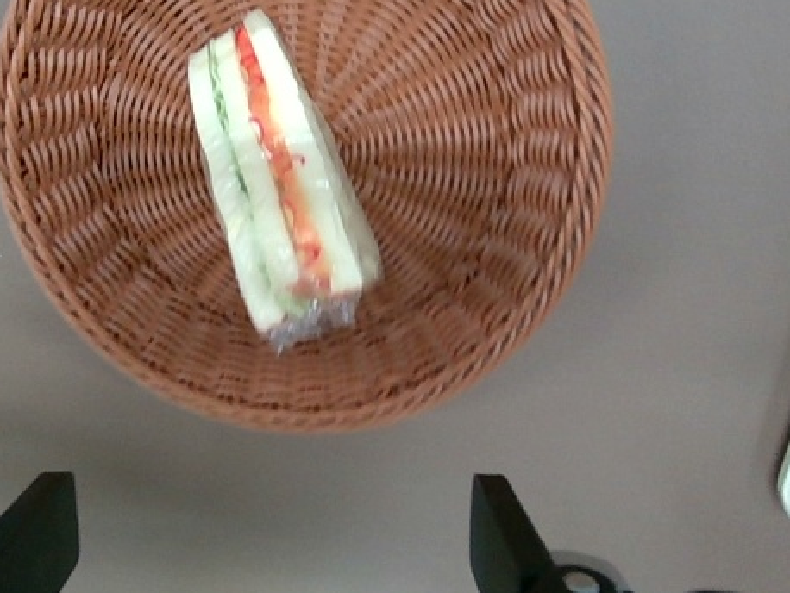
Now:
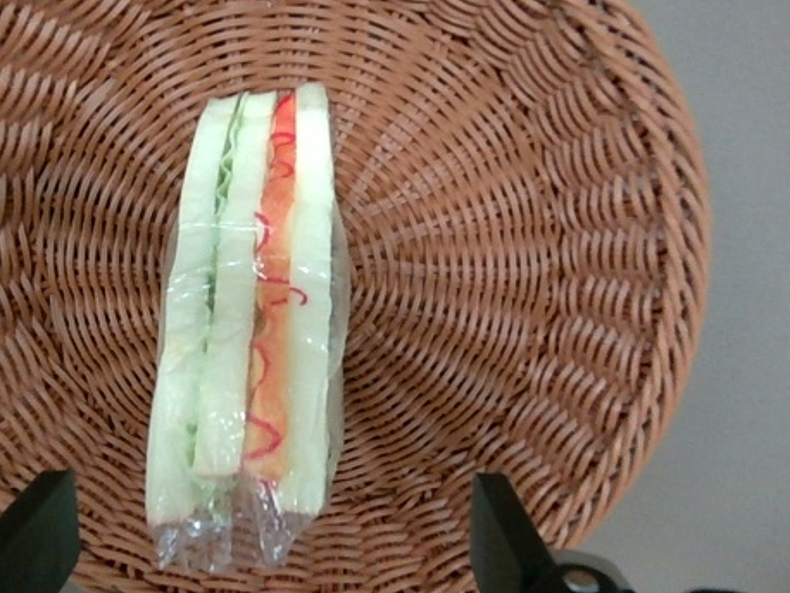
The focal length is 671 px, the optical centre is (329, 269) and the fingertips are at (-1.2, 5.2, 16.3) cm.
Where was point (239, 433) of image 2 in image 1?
[292, 257]
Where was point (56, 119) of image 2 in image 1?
[94, 119]
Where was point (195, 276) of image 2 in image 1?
[227, 176]
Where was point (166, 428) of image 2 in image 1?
[247, 273]
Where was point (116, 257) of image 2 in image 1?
[177, 198]
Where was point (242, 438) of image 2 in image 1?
[295, 259]
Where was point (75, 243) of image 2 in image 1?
[145, 201]
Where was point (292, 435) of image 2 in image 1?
[324, 242]
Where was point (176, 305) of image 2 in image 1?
[223, 199]
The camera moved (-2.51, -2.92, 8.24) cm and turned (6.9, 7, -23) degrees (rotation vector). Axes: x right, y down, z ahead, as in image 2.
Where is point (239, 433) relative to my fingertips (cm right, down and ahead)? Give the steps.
Same point in image 1: (292, 257)
Lens distortion: small
Corrected for the turn = (292, 257) rotated by (-6.9, -7, 23) degrees = (202, 306)
Disparity in y = 306 − 433 = -127 px
Pixels from centre = 306 − 269 = 37 px
Depth = (focal length × move down − pixels from centre × move ahead) ÷ disparity = (671 × (-2.92) − 37 × 8.24) ÷ (-127) = (-1959.32 − 304.88) ÷ (-127) = -2264.2 ÷ (-127) = 17.8 cm
Right of the camera = (x − centre x) × depth ÷ focal length = (239 − 329) × 17.8 ÷ 671 = -2.4 cm
Down from the camera = (y − centre y) × depth ÷ focal length = (433 − 269) × 17.8 ÷ 671 = 4.4 cm
From the fingertips = (right, down, depth) − fingertips = (-2.4, 4.4, 17.8) − (-1.2, 5.2, 16.3) = (-1.2, -0.8, 1.5) cm
Between the fingers? no
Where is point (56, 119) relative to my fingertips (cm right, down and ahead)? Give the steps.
Same point in image 1: (94, 119)
Lens distortion: small
Corrected for the turn = (94, 119) rotated by (-6.9, -7, 23) degrees = (72, 98)
Disparity in y = 98 − 119 = -21 px
Pixels from centre = 98 − 269 = -171 px
Depth = (focal length × move down − pixels from centre × move ahead) ÷ disparity = (671 × (-2.92) − (-171) × 8.24) ÷ (-21) = (-1959.32 − (-1409.04)) ÷ (-21) = -550.28 ÷ (-21) = 26.2 cm
Right of the camera = (x − centre x) × depth ÷ focal length = (56 − 329) × 26.2 ÷ 671 = -10.7 cm
Down from the camera = (y − centre y) × depth ÷ focal length = (119 − 269) × 26.2 ÷ 671 = -5.9 cm
From the fingertips = (right, down, depth) − fingertips = (-10.7, -5.9, 26.2) − (-1.2, 5.2, 16.3) = (-9.5, -11.1, 9.9) cm
Between the fingers? no
